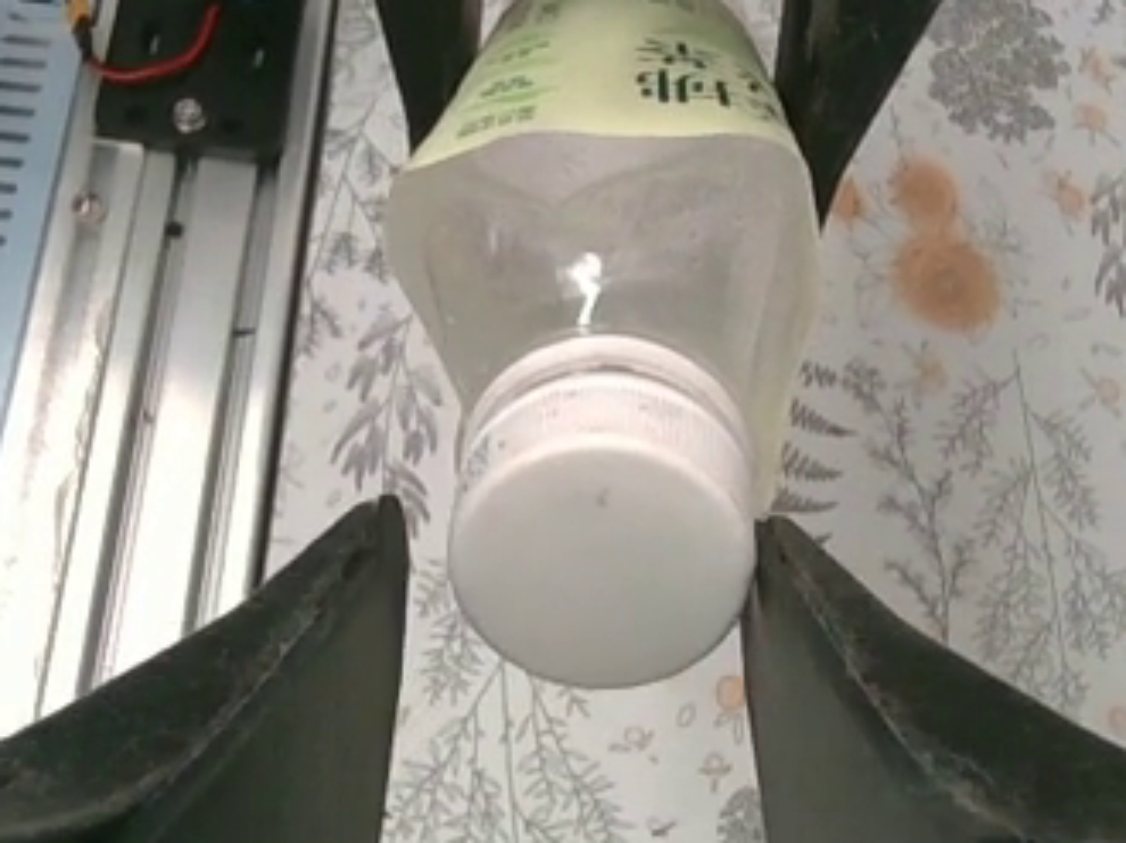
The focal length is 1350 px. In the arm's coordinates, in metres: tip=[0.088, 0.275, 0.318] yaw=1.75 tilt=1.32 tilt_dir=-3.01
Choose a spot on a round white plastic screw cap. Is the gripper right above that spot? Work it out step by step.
Round white plastic screw cap: at (585, 530)
Where the gripper would land: (571, 542)
Error right in the image ≈ -0.002 m
Error up in the image ≈ -0.005 m
Image right, in the arm's axes = (cos(yaw), sin(yaw)) = (cos(1.75), sin(1.75)) = (-0.178, 0.984)
Image up, in the arm's axes = (-sin(yaw), cos(yaw)) = (-0.984, -0.178)
Move = error right × image right + error up × image up = -0.002 × (-0.178, 0.984) + (-0.005) × (-0.984, -0.178) = (0.005, -0.001) m
New position = tip + move = (0.088, 0.275) + (0.005, -0.001) = (0.093, 0.274) m
Distance to move = √(0.005² + (-0.001)²) = 0.005 m
Lined up (within 0.02 m)? 0.005 < 0.02, so yes
